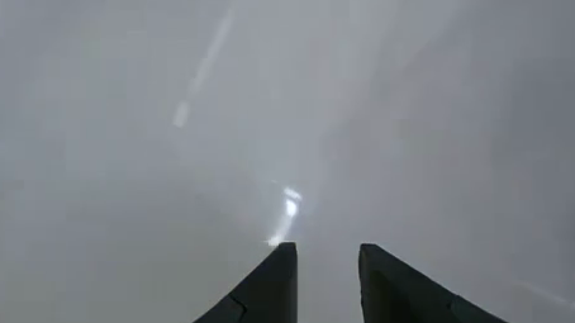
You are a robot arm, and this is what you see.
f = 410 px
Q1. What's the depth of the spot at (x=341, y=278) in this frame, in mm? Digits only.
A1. 273

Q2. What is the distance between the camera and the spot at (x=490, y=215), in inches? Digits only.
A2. 11.8

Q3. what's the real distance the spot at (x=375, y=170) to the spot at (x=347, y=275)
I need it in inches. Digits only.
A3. 3.0

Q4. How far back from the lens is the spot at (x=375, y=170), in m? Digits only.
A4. 0.289

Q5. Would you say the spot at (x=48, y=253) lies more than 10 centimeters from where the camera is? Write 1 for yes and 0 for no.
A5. 1

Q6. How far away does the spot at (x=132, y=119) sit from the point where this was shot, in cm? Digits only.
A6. 26.6

